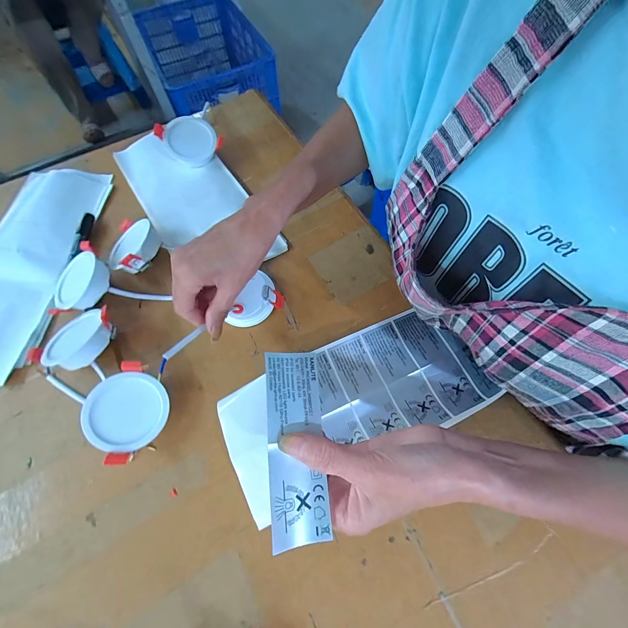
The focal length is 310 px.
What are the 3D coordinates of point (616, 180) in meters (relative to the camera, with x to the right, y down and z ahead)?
(0.147, -0.065, 0.148)

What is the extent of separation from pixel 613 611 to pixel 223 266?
43.1cm

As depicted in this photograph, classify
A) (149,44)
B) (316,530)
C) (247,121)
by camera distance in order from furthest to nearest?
(149,44)
(247,121)
(316,530)

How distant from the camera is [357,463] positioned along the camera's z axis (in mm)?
185

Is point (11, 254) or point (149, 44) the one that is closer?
point (11, 254)

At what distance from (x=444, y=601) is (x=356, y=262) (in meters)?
0.34

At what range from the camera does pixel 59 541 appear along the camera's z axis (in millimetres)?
278

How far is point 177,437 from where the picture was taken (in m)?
0.32

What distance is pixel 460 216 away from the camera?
0.21 meters

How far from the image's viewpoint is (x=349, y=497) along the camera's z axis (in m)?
0.20

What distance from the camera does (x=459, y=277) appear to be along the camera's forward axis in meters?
0.24

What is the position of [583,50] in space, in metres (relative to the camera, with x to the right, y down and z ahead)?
(0.121, -0.118, 0.137)

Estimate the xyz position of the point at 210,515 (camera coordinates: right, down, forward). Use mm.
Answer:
(-96, 187, 285)

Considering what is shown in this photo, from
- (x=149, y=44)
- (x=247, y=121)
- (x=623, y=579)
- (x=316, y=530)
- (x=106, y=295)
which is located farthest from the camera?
(x=149, y=44)

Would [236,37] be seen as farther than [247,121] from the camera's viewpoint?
Yes

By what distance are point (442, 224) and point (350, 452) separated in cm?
17.1

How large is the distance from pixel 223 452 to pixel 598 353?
1.019 ft

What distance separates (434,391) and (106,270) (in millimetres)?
406

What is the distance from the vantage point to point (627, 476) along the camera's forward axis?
0.22 meters

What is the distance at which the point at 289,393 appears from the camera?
21.5 centimetres

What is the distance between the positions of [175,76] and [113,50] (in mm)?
328

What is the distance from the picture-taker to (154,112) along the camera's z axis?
1.89 metres

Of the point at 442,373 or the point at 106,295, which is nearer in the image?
the point at 442,373
